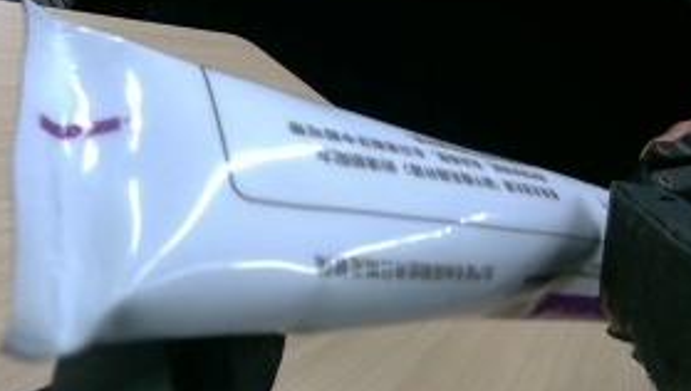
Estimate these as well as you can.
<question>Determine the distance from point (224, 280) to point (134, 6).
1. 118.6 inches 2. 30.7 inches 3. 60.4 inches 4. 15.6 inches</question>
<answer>3</answer>
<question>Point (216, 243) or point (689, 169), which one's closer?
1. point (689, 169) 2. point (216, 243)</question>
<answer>2</answer>
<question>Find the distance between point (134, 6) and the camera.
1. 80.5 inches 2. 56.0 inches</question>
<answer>2</answer>
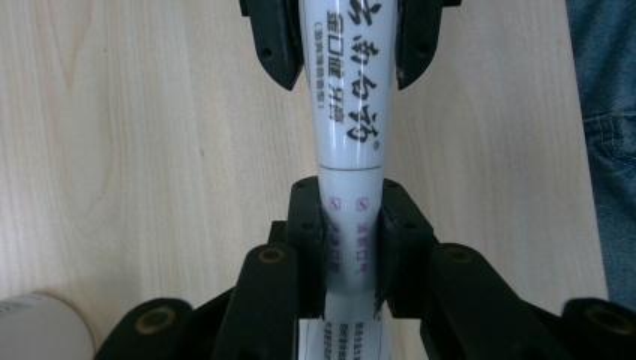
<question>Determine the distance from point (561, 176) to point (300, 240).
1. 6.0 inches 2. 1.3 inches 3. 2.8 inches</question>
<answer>1</answer>
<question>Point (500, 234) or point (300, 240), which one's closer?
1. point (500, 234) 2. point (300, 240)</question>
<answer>2</answer>
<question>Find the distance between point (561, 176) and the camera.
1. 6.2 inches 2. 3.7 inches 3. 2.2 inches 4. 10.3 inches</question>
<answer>1</answer>
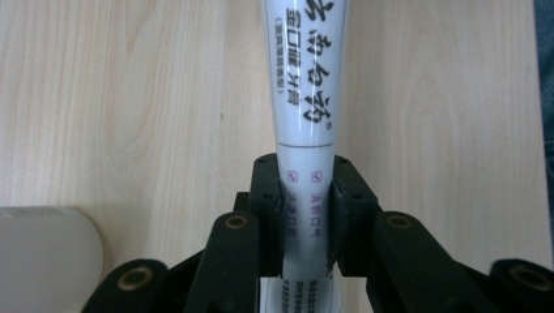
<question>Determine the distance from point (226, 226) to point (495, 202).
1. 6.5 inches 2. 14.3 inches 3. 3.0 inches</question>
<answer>1</answer>
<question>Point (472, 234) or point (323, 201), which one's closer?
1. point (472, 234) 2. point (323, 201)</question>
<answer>2</answer>
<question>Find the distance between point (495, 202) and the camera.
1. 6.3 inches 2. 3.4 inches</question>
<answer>1</answer>
